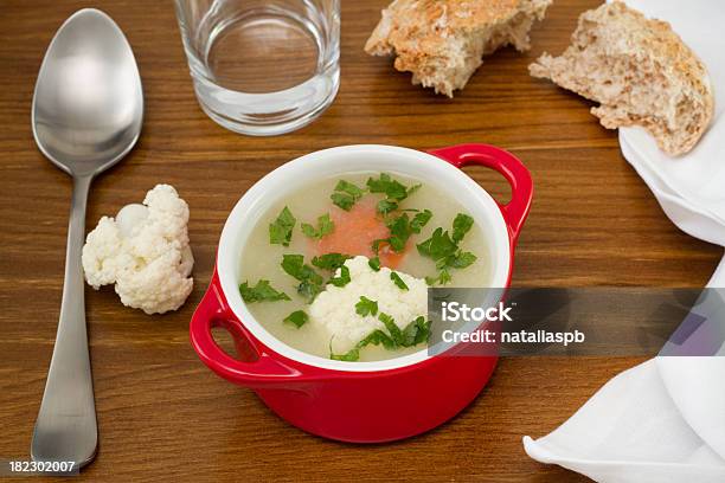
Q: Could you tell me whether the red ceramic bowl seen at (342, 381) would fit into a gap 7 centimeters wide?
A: no
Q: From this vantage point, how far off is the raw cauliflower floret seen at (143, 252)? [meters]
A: 0.608 meters
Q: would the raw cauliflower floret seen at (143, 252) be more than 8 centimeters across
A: no
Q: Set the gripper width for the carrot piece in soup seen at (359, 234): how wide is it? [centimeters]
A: 2.9 centimeters
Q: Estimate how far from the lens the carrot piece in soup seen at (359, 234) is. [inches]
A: 23.6 inches
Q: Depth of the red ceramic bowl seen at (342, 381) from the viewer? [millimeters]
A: 548 millimeters
